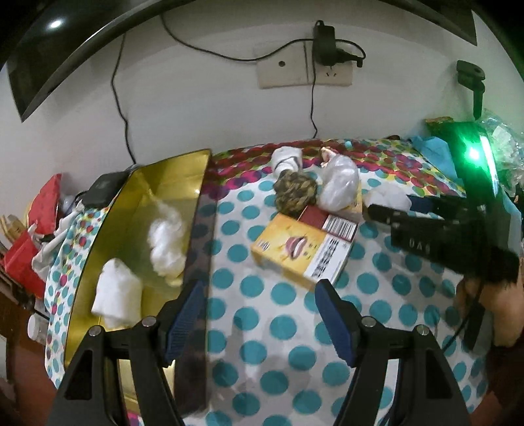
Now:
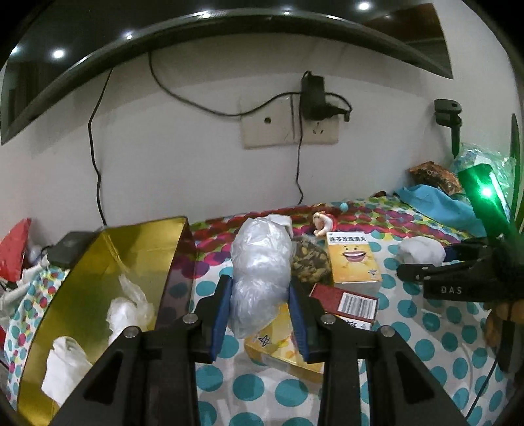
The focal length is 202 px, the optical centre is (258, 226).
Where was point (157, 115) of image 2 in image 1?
[177, 65]
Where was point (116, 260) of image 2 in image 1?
[148, 193]
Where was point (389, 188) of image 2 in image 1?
[404, 133]
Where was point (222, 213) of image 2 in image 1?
[243, 143]
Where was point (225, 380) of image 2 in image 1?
[235, 280]
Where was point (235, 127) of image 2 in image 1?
[251, 70]
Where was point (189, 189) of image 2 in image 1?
[212, 125]
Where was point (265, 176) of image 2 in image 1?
[281, 112]
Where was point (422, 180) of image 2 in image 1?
[436, 132]
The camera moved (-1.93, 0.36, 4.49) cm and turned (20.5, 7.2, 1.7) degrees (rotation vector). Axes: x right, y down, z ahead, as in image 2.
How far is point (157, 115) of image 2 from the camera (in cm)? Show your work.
In image 1: (177, 65)
Lens distortion: too large to triangulate
Estimated depth ≈ 25.8 cm
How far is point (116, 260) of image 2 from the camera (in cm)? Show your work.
In image 1: (148, 193)
Lens distortion: too large to triangulate
Estimated depth ≈ 25.5 cm
